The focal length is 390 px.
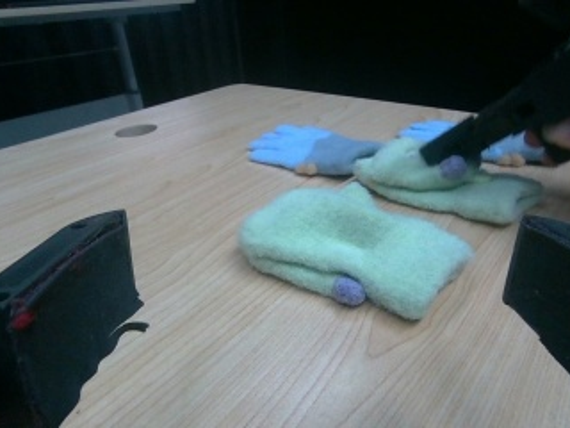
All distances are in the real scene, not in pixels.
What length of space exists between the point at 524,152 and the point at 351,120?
188 mm

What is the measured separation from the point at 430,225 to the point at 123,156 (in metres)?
0.31

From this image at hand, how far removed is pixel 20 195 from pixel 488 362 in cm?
35.8

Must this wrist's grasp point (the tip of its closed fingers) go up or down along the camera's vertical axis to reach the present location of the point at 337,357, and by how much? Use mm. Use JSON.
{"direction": "down", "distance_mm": 52}

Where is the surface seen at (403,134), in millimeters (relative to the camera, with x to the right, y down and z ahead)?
(116, -78, 380)

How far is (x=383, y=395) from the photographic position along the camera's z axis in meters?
0.14

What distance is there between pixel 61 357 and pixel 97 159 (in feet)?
1.20

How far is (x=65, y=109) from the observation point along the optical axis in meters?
1.56

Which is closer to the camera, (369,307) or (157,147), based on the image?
(369,307)

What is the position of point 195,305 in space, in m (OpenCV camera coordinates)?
(-0.045, 0.046, 0.194)

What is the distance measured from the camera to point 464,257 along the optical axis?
19.1cm

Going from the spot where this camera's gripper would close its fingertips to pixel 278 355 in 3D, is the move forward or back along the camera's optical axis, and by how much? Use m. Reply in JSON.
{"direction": "forward", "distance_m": 0.050}

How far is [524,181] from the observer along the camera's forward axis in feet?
0.84

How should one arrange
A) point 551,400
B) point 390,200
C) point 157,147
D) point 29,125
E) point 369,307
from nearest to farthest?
point 551,400 → point 369,307 → point 390,200 → point 157,147 → point 29,125

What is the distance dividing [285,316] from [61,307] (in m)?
0.13

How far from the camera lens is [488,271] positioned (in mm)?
203

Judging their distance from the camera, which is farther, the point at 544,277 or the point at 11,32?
the point at 11,32

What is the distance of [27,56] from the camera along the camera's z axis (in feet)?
4.92

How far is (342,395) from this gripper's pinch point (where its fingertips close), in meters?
0.07

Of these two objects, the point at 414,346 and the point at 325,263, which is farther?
the point at 325,263

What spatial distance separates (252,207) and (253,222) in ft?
0.21

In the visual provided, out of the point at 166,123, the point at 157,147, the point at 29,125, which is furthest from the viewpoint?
the point at 29,125

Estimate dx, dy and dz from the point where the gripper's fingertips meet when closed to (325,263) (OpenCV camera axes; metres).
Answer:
(0.011, 0.017, 0.078)

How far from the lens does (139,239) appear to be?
251mm

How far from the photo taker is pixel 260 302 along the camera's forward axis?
0.19 m

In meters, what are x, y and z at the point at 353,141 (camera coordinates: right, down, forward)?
(0.060, -0.063, 0.339)

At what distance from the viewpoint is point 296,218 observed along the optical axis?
21.3 cm
